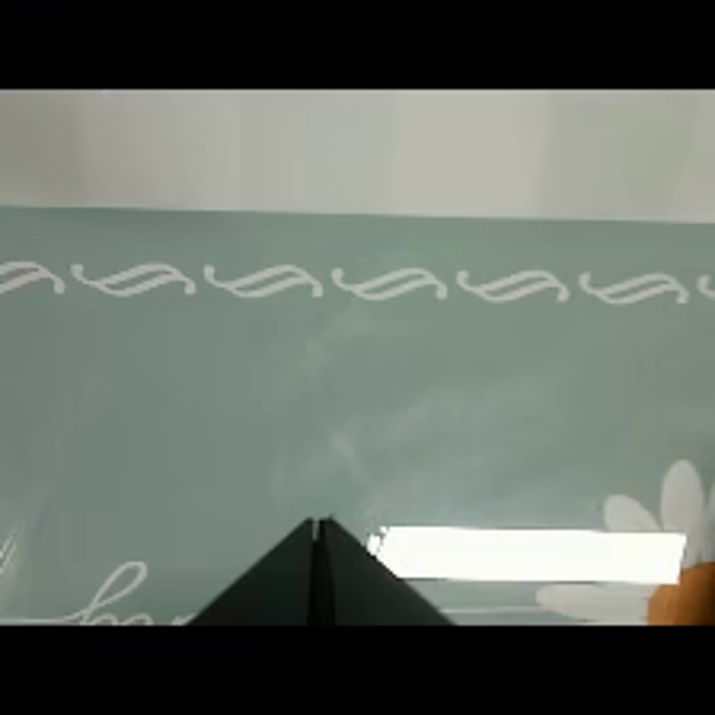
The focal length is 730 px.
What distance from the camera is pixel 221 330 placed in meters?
0.225

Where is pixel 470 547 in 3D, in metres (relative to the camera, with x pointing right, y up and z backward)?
(0.058, -0.055, -0.267)

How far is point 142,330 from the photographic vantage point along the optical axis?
0.730ft

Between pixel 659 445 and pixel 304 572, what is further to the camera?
pixel 659 445

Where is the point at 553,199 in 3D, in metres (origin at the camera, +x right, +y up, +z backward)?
(0.072, 0.059, -0.217)

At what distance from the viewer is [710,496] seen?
0.266 metres

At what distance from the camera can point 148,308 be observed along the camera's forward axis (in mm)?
220

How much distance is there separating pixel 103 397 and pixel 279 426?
0.057 metres

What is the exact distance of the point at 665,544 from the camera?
274mm

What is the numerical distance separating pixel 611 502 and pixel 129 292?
0.182 m

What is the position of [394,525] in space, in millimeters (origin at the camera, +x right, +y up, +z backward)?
(30, -45, -260)

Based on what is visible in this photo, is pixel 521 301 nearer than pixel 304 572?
No

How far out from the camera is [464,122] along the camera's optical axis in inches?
8.06

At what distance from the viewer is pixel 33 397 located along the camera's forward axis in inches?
9.02

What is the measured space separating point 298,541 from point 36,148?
12.6 cm

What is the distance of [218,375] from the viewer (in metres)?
0.231

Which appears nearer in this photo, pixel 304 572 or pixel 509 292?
pixel 304 572

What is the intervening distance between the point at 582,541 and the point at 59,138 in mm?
220

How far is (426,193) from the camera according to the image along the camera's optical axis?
0.696 feet

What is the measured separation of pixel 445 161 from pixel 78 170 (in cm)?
10.3

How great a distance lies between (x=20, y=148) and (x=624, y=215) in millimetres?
174
